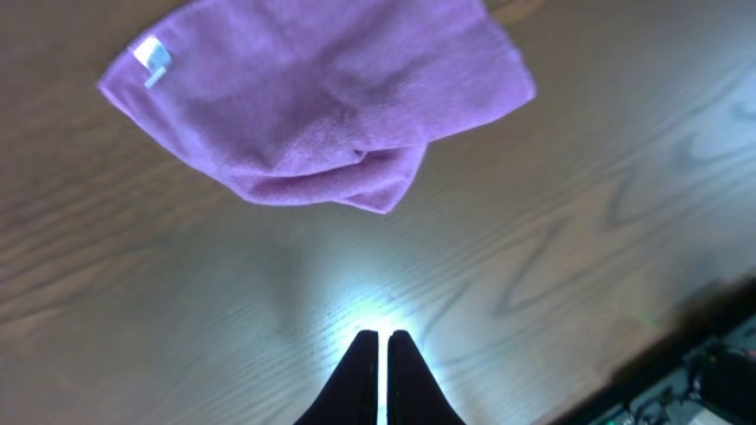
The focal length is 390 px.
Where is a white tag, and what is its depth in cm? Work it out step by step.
Position in the image: (150, 53)
Opposite edges: (138, 46), (162, 75)
Size in the image = sqrt((162 - 138)^2 + (75 - 46)^2) = 38 px
Actual size ≈ 2.6 cm
Depth = focal length * actual size / size in the image = 390 * 2.6 / 38 = 26.7 cm
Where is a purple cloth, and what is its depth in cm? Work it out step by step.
Position in the image: (308, 93)
Opposite edges: (117, 106), (517, 106)
Size in the image = 517 - 117 = 400 px
Actual size ≈ 31.7 cm
Depth = focal length * actual size / size in the image = 390 * 31.7 / 400 = 30.9 cm
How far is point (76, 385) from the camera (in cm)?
32.0
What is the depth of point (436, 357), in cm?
37.5
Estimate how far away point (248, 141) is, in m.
0.286
